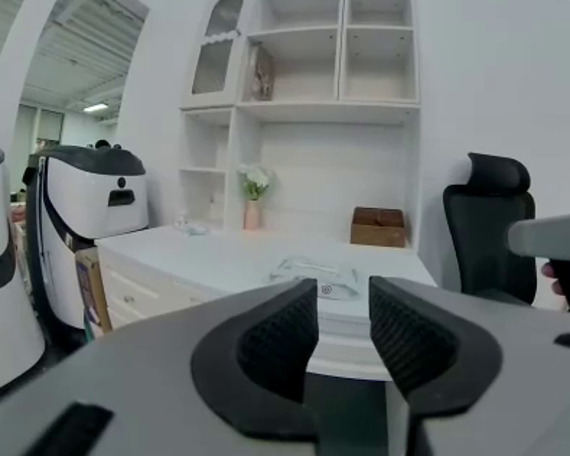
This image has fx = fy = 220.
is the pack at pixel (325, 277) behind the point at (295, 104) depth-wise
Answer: Nope
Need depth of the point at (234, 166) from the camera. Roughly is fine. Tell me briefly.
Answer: About 86 cm.
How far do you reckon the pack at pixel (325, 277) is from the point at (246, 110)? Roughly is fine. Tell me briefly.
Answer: Around 73 cm, point to point.
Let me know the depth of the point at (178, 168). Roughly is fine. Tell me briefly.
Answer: Estimated at 92 cm.
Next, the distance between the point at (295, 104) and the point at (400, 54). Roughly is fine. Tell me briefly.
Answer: Somewhere around 54 cm.
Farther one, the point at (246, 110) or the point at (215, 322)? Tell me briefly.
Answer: That's the point at (246, 110).
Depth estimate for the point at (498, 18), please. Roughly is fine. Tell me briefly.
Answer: 42 cm or so.
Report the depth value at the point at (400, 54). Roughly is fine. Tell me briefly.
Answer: Close to 64 cm.
